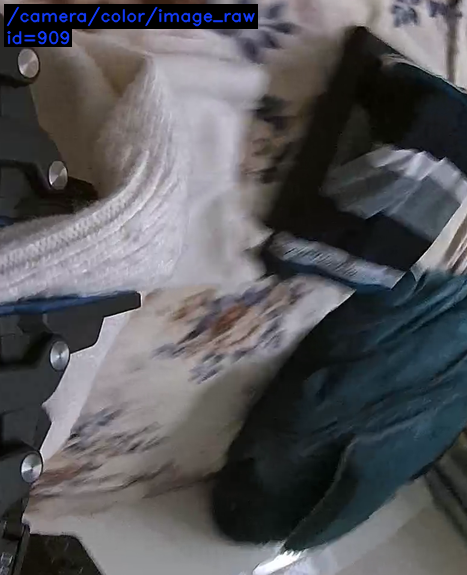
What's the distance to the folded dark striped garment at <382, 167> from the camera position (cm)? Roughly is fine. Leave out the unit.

32

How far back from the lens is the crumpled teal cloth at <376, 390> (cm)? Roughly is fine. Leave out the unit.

53

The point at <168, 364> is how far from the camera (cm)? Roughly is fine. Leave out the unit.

47

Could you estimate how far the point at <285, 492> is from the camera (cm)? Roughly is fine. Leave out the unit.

62

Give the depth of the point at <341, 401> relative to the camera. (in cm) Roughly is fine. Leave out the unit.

51

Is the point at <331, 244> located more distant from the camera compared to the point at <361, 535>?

No.

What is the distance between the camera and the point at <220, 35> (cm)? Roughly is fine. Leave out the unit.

25

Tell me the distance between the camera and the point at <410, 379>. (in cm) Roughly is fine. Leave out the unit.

55

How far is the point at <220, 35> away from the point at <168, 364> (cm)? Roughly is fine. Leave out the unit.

39

